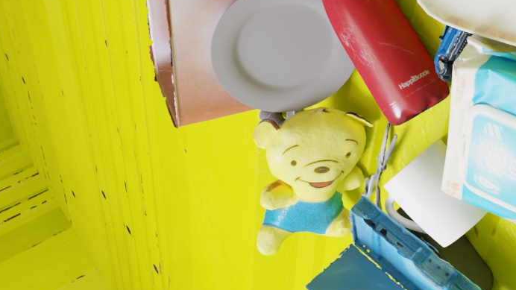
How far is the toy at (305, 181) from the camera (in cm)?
88.8
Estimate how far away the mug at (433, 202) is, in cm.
74.3
